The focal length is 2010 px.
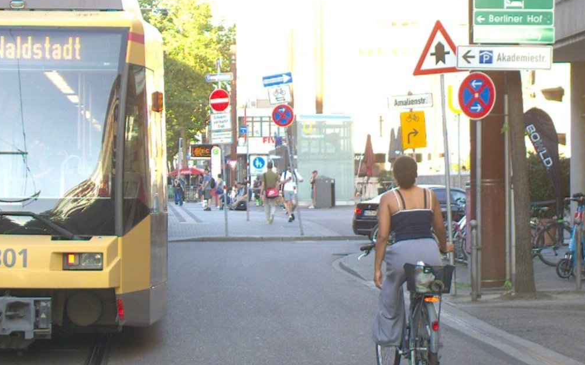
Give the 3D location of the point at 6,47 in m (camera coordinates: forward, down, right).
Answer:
(16.61, -1.12, -2.37)

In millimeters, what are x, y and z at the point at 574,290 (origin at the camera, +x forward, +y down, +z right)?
(26936, 1437, 3765)

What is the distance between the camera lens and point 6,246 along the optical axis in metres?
15.9

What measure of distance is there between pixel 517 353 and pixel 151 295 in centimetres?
374

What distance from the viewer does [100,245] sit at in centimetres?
1607

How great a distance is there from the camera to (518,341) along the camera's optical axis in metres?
20.1

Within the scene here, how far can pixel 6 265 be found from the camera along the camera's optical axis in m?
15.8

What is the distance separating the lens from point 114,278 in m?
15.9

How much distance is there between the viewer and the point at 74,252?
627 inches

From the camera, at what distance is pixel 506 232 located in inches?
1116

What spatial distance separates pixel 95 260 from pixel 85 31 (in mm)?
1956

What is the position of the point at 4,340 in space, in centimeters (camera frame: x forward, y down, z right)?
(1662, 131, -240)

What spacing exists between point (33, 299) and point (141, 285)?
920 millimetres

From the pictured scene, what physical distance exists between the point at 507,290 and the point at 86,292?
12883 mm

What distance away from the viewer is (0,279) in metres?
15.8

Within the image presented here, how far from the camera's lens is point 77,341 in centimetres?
1838
